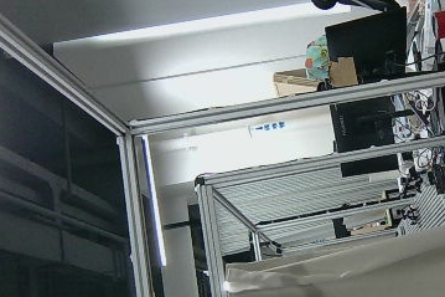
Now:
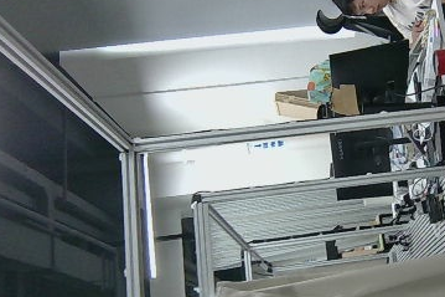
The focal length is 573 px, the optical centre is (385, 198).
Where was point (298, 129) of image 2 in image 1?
[298, 103]
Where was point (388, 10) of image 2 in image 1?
out of view
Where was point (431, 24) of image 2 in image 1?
out of view
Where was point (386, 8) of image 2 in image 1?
out of view
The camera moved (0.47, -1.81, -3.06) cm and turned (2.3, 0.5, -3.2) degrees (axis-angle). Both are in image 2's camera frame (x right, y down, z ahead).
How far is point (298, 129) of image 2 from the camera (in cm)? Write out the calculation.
In image 1: (298, 103)
Lens distortion: small
Without the rotation = (298, 103) rotated by (-2.3, -0.5, 3.2) degrees = (298, 122)
Parallax in y = 122 - 129 = -7 px, too small to triangulate
Estimated depth ≈ 150.2 cm
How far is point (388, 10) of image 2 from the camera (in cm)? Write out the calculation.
In image 1: out of view, so can't triangulate
Estimated depth ≈ 288.0 cm
